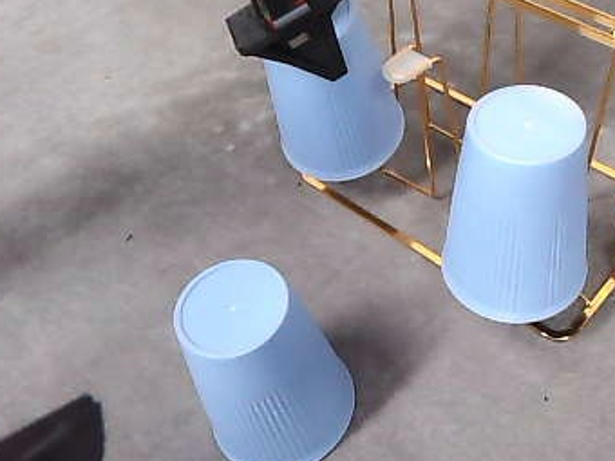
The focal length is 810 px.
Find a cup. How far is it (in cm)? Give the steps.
Location: (277, 393)
Endpoints: (198, 390), (326, 341)
Size in the image = √((326 - 198)² + (390 - 341)²) = 137 px
Real size ≈ 6.9 cm
Depth = focal length × real size / size in the image = 810 × 6.9 / 137 = 40.8 cm
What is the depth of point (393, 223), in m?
0.55
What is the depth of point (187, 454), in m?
0.46
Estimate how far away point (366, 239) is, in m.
0.54
